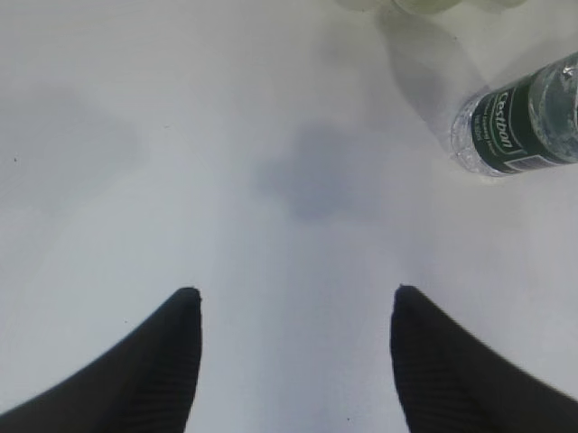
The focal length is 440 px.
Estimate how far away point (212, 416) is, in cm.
26.9
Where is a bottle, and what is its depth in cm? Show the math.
Location: (518, 128)
Edge pixels: (511, 84), (527, 171)
Size in the image = √((527 - 511)² + (171 - 84)²) = 88 px
Actual size ≈ 5.4 cm
Distance = focal length · actual size / size in the image = 440 · 5.4 / 88 = 27.0 cm
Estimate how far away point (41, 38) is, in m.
0.263
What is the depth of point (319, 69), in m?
0.298
